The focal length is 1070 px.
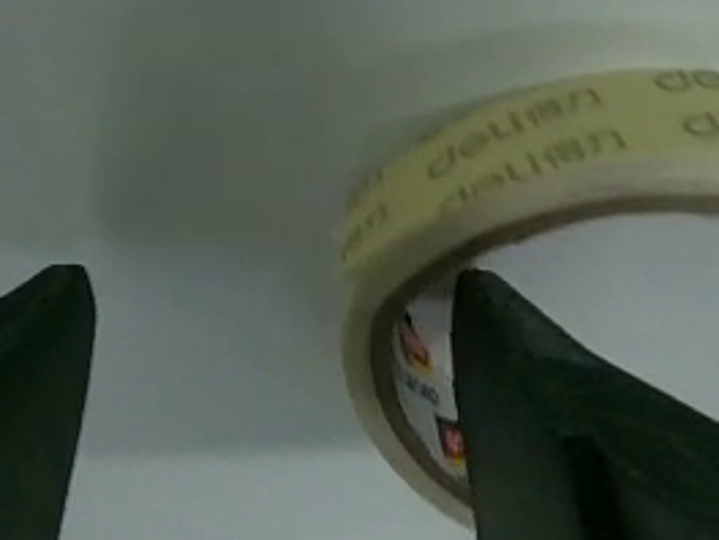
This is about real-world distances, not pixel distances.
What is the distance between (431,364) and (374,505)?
1.63 inches

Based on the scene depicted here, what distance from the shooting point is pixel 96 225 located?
0.149 m

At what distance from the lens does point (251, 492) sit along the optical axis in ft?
0.615

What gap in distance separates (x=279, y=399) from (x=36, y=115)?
6.0 cm

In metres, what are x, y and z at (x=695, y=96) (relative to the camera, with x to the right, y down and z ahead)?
(0.038, -0.019, 0.120)

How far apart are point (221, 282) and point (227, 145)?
0.025 m

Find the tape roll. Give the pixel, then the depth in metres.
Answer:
(712, 132), 0.114 metres

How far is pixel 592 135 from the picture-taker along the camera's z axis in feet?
0.386

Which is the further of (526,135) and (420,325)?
(420,325)

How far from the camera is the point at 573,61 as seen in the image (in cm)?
12.6

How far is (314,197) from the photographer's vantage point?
143 millimetres

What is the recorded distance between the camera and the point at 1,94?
0.135 m

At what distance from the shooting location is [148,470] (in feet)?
0.609

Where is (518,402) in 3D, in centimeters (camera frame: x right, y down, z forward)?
(1.5, 1.3, 10.7)

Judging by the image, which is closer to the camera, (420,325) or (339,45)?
(339,45)

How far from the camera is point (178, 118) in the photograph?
0.136 metres

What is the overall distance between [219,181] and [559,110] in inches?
1.83

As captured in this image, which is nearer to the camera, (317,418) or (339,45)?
(339,45)
